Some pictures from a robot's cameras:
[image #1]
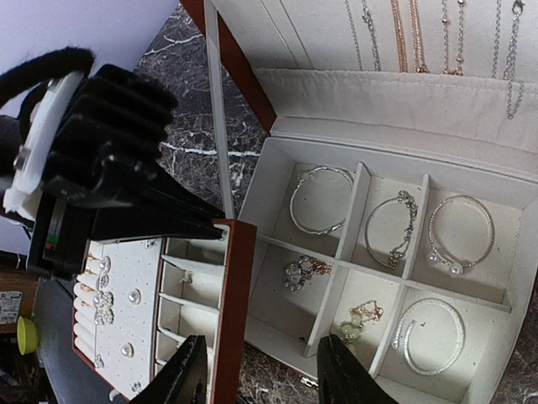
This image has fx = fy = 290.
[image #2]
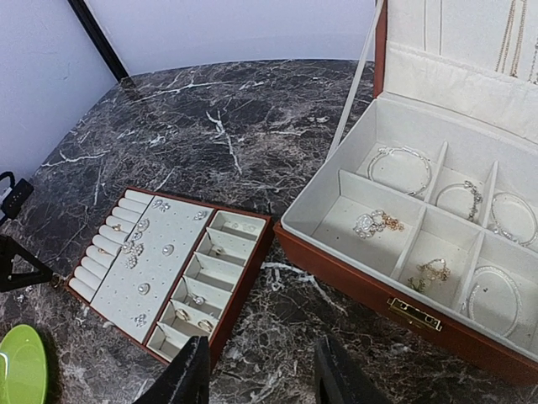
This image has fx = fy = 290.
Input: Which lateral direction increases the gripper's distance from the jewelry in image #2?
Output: left
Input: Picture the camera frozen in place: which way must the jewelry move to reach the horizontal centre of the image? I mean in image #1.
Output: left
